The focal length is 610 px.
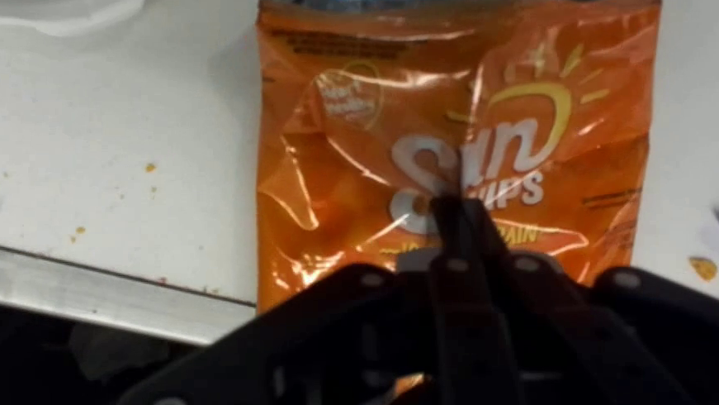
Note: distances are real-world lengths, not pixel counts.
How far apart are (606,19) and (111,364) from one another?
526 millimetres

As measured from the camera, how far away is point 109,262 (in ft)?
0.636

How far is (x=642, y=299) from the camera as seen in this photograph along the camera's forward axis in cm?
11.7

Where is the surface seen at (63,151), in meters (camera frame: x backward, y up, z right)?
(-0.184, 0.016, -0.091)

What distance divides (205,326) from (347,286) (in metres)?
0.102

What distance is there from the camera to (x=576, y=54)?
0.513ft

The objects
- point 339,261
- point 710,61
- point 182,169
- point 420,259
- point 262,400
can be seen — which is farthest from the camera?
point 710,61

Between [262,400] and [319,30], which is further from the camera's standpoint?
[319,30]

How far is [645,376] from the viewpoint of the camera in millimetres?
90

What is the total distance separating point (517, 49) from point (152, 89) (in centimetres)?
10.9

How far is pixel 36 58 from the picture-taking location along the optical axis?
6.96 inches

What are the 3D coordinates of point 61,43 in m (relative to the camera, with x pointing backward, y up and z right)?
(-0.177, 0.048, -0.089)

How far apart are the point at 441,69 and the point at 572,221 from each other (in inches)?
2.45

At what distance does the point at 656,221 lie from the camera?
0.760ft

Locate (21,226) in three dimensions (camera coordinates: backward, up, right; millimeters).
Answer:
(-186, -8, -105)

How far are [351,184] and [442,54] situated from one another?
0.138ft

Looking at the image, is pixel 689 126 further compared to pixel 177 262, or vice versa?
pixel 689 126

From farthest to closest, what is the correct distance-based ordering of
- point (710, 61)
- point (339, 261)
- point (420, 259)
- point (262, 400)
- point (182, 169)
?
point (710, 61) → point (182, 169) → point (339, 261) → point (420, 259) → point (262, 400)

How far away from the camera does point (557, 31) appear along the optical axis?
15.1 cm

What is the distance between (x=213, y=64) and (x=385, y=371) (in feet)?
0.366

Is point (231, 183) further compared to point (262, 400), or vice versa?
point (231, 183)

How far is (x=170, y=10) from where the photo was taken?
0.181 m

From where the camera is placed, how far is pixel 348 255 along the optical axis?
0.559 ft
